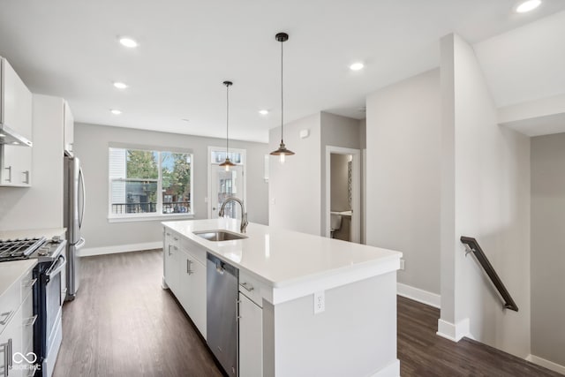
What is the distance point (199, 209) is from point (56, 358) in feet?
15.3

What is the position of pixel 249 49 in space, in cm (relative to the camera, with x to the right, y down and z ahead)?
(-32, -134, 265)

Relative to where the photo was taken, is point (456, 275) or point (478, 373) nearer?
point (478, 373)

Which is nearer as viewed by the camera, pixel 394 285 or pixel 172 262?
pixel 394 285

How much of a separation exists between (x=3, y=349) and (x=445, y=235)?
2.96 meters

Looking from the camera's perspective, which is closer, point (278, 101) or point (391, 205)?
point (391, 205)

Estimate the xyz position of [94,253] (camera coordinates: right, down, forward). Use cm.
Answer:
(-378, 132, 556)

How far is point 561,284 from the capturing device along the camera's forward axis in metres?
3.46

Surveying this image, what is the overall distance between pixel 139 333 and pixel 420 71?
396 centimetres

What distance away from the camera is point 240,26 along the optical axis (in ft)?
7.48

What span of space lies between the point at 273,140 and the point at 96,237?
161 inches

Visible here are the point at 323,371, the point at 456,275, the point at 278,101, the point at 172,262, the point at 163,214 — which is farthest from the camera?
the point at 163,214

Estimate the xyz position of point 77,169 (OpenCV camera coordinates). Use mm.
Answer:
(-2513, -238, 3381)

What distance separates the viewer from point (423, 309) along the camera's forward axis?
303 cm

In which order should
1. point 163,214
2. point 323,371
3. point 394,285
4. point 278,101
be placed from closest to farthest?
point 323,371 < point 394,285 < point 278,101 < point 163,214

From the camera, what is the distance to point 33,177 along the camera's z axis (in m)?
2.99

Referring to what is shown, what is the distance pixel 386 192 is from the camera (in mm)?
3562

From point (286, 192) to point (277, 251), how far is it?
3.48 metres

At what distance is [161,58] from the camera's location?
2.83 metres

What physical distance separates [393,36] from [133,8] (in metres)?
2.11

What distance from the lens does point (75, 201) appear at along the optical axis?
3.31 metres

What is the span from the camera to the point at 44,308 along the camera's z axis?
180 cm

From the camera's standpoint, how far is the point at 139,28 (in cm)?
230
